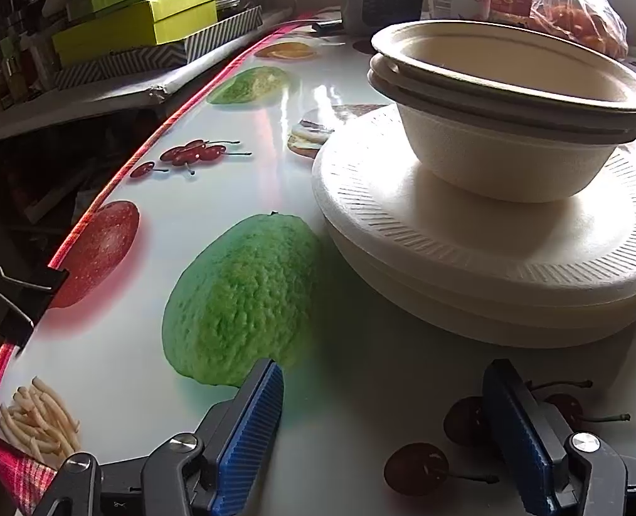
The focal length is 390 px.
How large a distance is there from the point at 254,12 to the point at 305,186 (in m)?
0.52

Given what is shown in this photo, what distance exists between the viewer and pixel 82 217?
0.22 m

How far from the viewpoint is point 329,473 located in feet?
0.34

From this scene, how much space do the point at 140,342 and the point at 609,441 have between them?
18.0 centimetres

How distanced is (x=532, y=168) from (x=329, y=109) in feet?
0.60

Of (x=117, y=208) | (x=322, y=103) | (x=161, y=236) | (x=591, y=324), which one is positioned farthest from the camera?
(x=322, y=103)

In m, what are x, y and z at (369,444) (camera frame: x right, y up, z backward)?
(0.014, -0.057, -0.108)

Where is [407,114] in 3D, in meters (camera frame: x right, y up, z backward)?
(0.033, 0.056, -0.139)

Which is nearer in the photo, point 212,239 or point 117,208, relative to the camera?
point 212,239

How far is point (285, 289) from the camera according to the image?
0.16 metres

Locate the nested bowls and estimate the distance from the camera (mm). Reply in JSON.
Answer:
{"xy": [508, 118], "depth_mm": 103}

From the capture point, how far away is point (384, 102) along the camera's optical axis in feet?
0.89

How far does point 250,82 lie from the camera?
0.33 m

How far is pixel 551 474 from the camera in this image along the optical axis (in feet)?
0.19

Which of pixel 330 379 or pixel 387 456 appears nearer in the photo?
pixel 387 456

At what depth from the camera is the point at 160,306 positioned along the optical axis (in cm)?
15.8

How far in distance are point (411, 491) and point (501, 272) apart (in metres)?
0.07

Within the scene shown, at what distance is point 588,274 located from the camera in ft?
0.34
